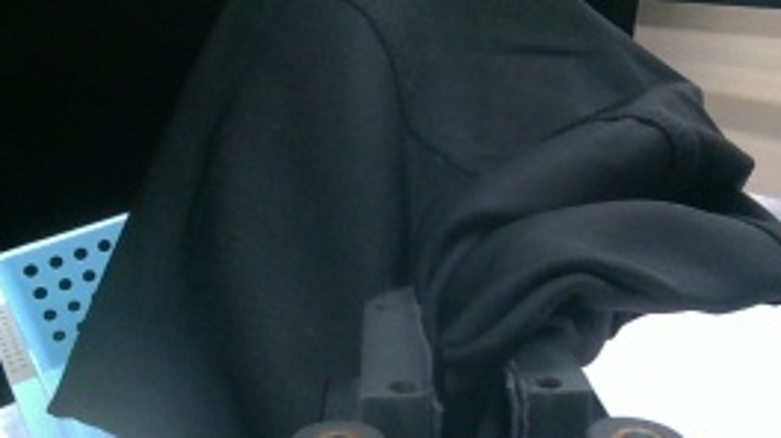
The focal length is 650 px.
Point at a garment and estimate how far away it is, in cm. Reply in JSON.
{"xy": [436, 137], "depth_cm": 14.5}
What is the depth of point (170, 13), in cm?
92.7
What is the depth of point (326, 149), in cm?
14.4
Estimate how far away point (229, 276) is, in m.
0.145
